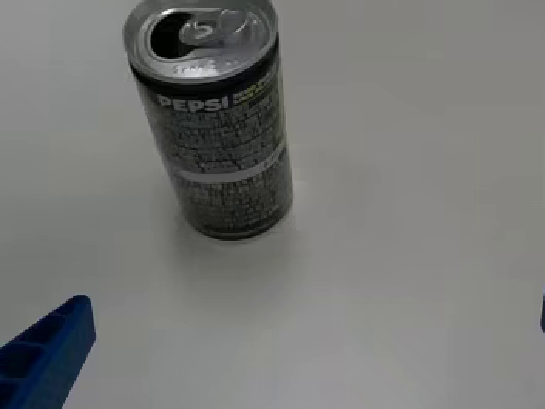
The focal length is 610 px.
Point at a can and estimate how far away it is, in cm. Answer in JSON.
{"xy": [209, 81], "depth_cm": 18.9}
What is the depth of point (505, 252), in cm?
26.1
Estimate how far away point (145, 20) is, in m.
0.205
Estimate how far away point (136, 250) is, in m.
0.260
